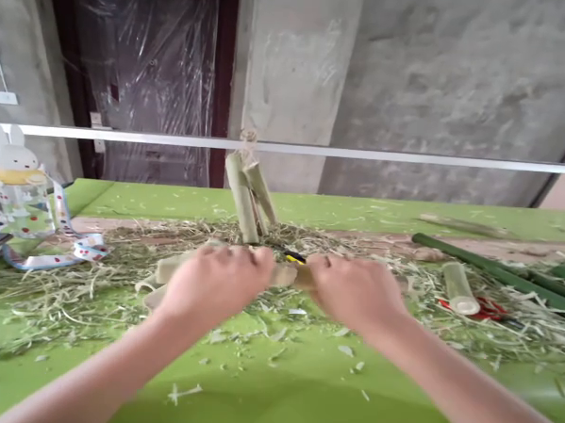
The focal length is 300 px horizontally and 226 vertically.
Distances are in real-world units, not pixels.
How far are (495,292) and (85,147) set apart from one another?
235.8 centimetres

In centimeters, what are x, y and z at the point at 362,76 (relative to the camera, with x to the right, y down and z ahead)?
(50.3, -115.3, 223.9)

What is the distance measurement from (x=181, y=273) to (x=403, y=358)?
20.4 cm

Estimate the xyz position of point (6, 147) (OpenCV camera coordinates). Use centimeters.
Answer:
(-48.0, -14.9, 49.4)

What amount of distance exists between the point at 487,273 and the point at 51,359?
2.379 ft

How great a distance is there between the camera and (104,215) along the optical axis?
75.6 cm

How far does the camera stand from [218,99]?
76.52 inches

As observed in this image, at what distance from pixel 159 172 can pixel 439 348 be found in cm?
227.0

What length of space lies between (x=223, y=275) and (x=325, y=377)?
0.173 m

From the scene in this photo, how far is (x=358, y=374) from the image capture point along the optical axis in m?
0.281

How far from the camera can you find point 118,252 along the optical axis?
49.8 centimetres

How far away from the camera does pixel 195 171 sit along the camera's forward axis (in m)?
2.189

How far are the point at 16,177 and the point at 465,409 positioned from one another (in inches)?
28.74

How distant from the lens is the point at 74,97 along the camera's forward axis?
1.816 metres

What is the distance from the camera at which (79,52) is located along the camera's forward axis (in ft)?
5.759

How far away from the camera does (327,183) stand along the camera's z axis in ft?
8.059

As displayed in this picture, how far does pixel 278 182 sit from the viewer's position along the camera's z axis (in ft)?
6.010

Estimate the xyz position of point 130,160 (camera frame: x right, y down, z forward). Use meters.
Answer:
(-1.095, -0.485, 2.134)
